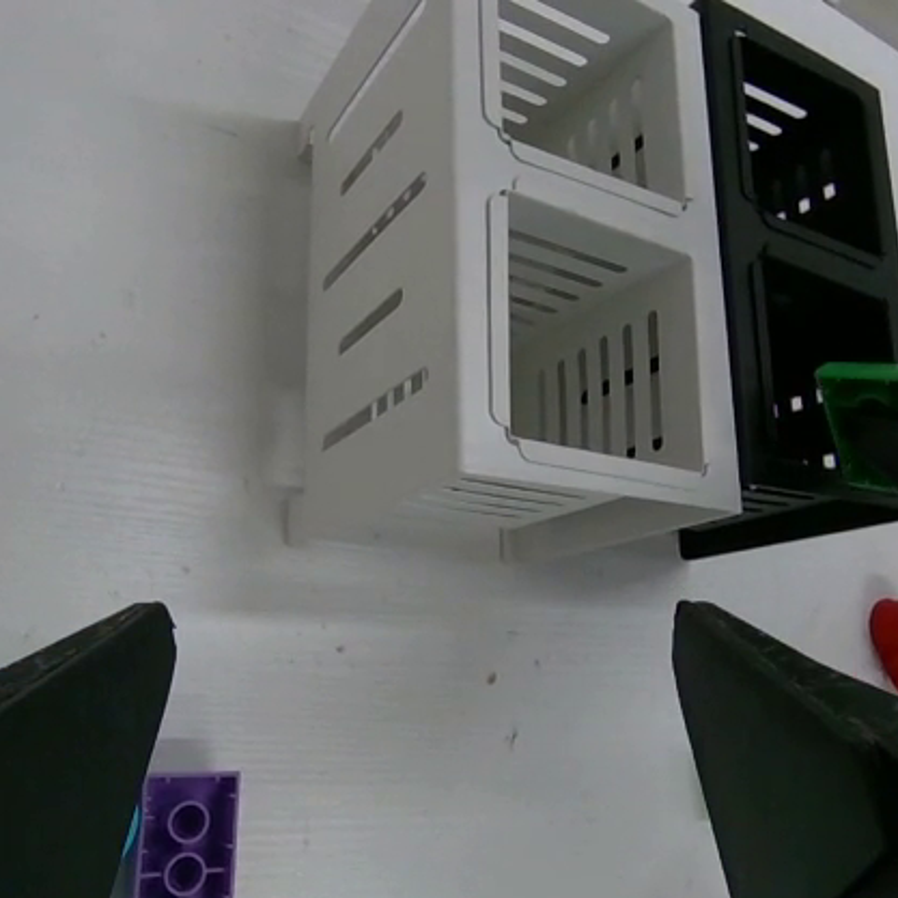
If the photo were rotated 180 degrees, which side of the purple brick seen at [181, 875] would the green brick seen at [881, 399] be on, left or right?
Left
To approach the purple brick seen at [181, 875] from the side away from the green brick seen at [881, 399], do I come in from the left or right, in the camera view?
Left
